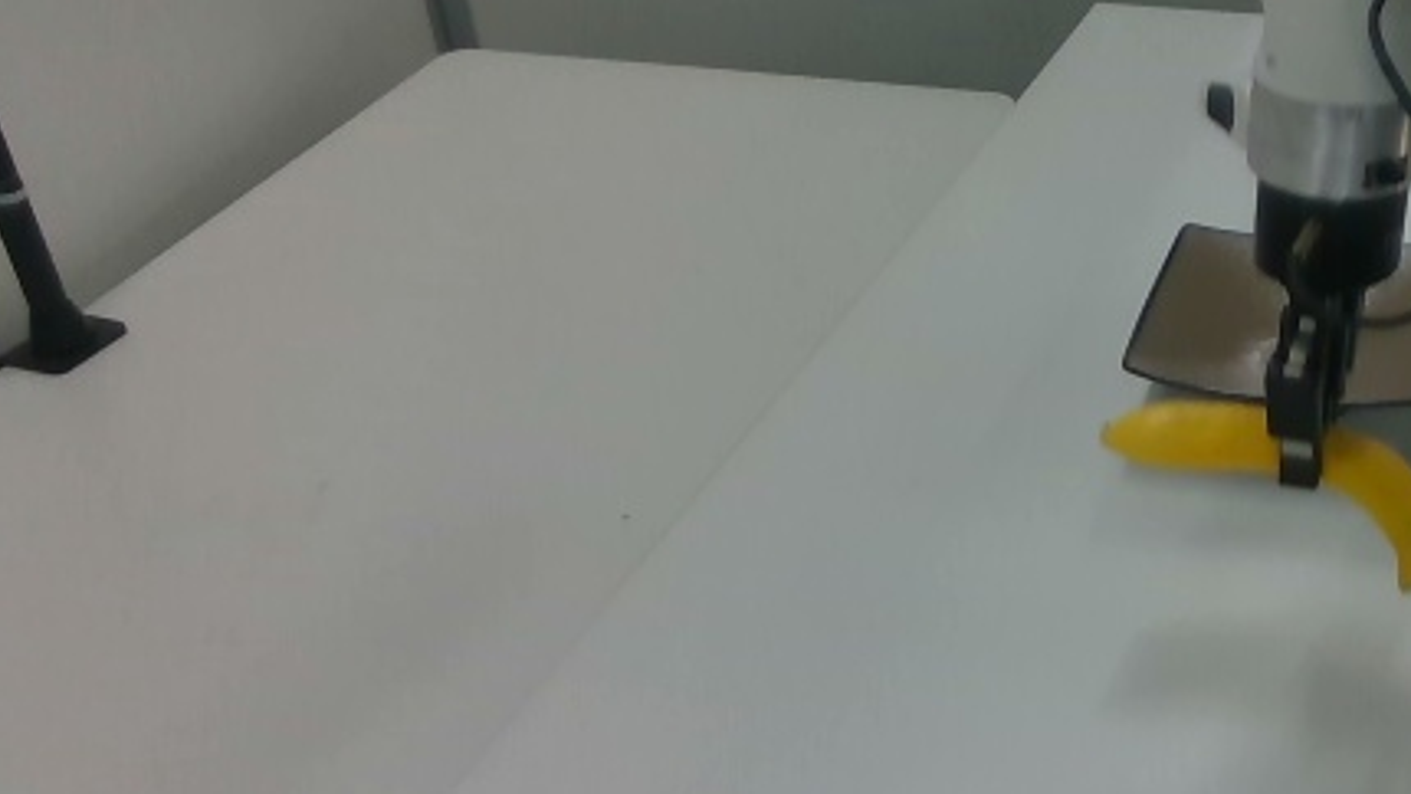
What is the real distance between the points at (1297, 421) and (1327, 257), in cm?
9.3
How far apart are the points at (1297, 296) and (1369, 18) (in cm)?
14.9
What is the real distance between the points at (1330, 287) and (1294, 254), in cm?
2.4
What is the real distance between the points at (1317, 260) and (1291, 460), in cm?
12.5
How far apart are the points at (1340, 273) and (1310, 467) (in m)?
0.123
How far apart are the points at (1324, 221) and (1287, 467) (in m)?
0.148
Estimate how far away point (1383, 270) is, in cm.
99.8
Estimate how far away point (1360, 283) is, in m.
0.995
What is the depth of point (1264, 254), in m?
1.007
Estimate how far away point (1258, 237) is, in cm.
101.1
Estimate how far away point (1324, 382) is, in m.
1.039
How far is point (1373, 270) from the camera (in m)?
0.994
